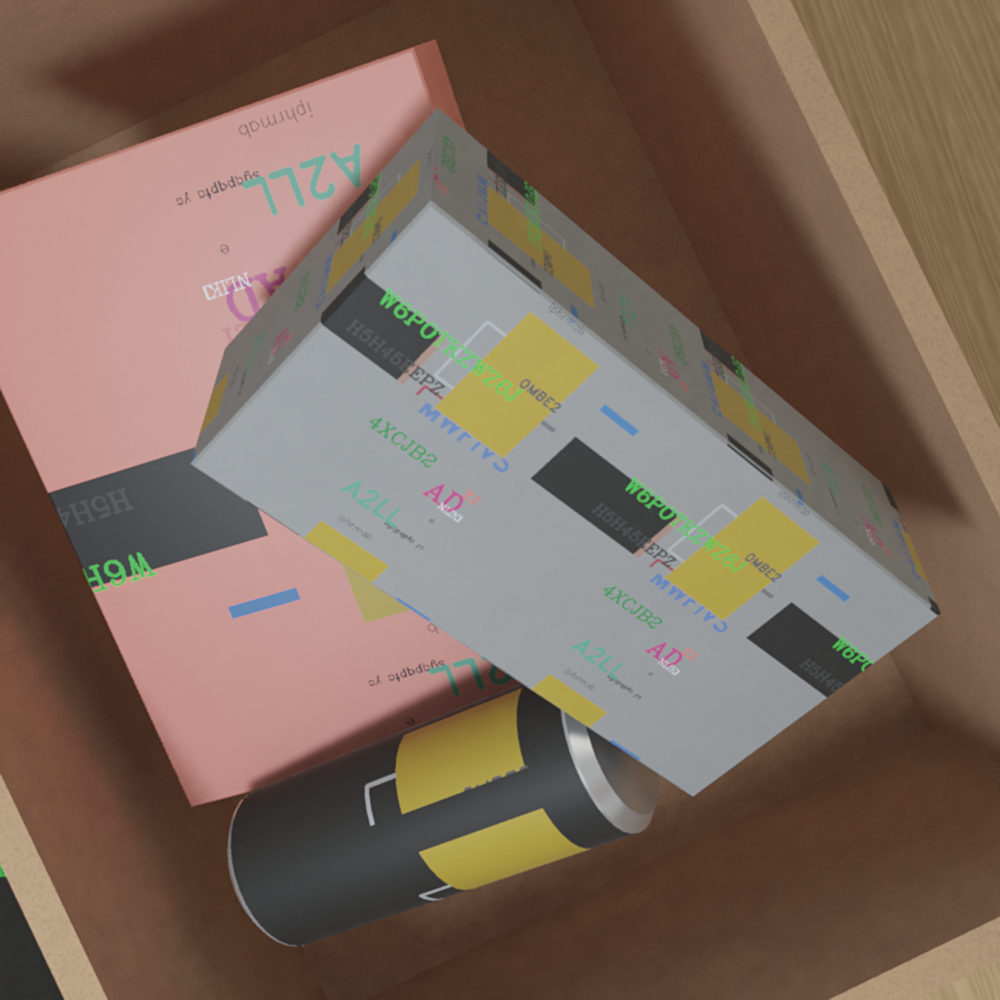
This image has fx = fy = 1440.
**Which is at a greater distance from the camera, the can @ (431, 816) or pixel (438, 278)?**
The can @ (431, 816).

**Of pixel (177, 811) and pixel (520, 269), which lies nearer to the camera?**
Pixel (520, 269).

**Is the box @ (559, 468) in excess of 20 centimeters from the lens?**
Yes.

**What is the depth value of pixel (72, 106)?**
~57.0 centimeters.

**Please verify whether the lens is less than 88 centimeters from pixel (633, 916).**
Yes.

